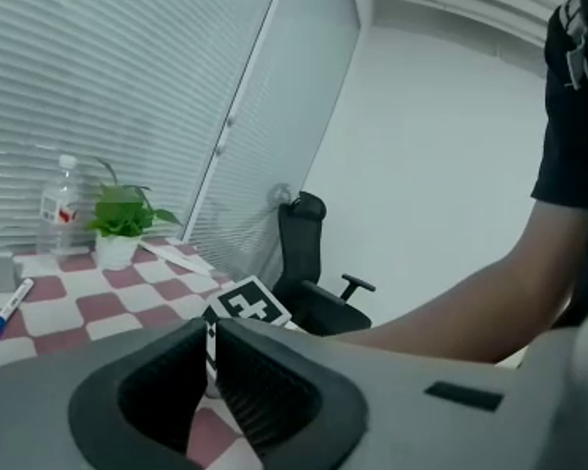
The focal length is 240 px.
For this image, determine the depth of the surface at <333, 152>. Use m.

About 1.80 m

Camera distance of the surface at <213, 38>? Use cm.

About 51 cm

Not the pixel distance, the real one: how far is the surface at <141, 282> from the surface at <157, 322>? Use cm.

About 12 cm

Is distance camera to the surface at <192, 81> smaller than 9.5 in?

Nope

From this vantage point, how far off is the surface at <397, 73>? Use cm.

About 169 cm

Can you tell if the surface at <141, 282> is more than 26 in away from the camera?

Nope

